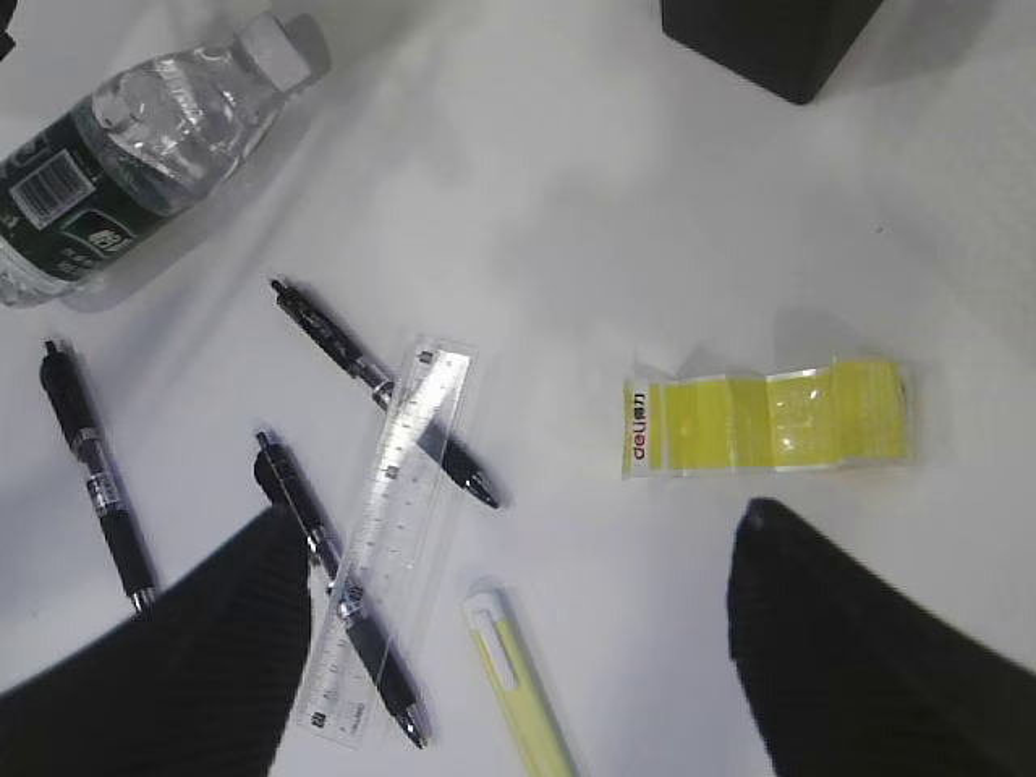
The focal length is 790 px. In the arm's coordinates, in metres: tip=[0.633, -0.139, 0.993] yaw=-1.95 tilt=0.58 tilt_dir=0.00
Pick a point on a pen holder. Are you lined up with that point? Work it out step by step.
Pen holder: pixel (785, 44)
Where the gripper would land: (621, 475)
Offset right in the picture ≈ 0.066 m
Offset up in the picture ≈ 0.162 m
Picture right, in the arm's axes = (cos(yaw), sin(yaw)) = (cos(-1.95), sin(-1.95)) = (-0.370, -0.929)
Picture up, in the arm's axes = (-sin(yaw), cos(yaw)) = (0.929, -0.370)
Move = offset right * picture right + offset up * picture up = 0.066 * (-0.370, -0.929) + 0.162 * (0.929, -0.370) = (0.126, -0.121) m
Goal = tip + move = (0.633, -0.139) + (0.126, -0.121) = (0.759, -0.260) m
Length of the move = sqrt(0.126^2 + (-0.121)^2) = 0.175 m
Lined up (within 0.02 m)? 0.175 >= 0.02, so no
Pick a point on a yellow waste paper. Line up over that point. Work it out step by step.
Yellow waste paper: pixel (839, 413)
Where the gripper would land: (621, 475)
Offset right in the picture ≈ 0.078 m
Offset up in the picture ≈ 0.023 m
Picture right, in the arm's axes = (cos(yaw), sin(yaw)) = (cos(-1.95), sin(-1.95)) = (-0.370, -0.929)
Picture up, in the arm's axes = (-sin(yaw), cos(yaw)) = (0.929, -0.370)
Move = offset right * picture right + offset up * picture up = 0.078 * (-0.370, -0.929) + 0.023 * (0.929, -0.370) = (-0.007, -0.081) m
Goal = tip + move = (0.633, -0.139) + (-0.007, -0.081) = (0.626, -0.220) m
Length of the move = sqrt((-0.007)^2 + (-0.081)^2) = 0.081 m
Lined up already (within 0.02 m)? 0.081 >= 0.02, so no
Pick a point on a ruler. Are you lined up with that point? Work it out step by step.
Ruler: pixel (335, 704)
Where the gripper would land: (621, 475)
Offset right in the picture ≈ -0.117 m
Offset up in the picture ≈ -0.093 m
Picture right, in the arm's axes = (cos(yaw), sin(yaw)) = (cos(-1.95), sin(-1.95)) = (-0.370, -0.929)
Picture up, in the arm's axes = (-sin(yaw), cos(yaw)) = (0.929, -0.370)
Move = offset right * picture right + offset up * picture up = -0.117 * (-0.370, -0.929) + (-0.093) * (0.929, -0.370) = (-0.043, 0.143) m
Goal = tip + move = (0.633, -0.139) + (-0.043, 0.143) = (0.590, 0.004) m
Length of the move = sqrt((-0.043)^2 + 0.143^2) = 0.149 m
Lined up (within 0.02 m)? 0.149 >= 0.02, so no
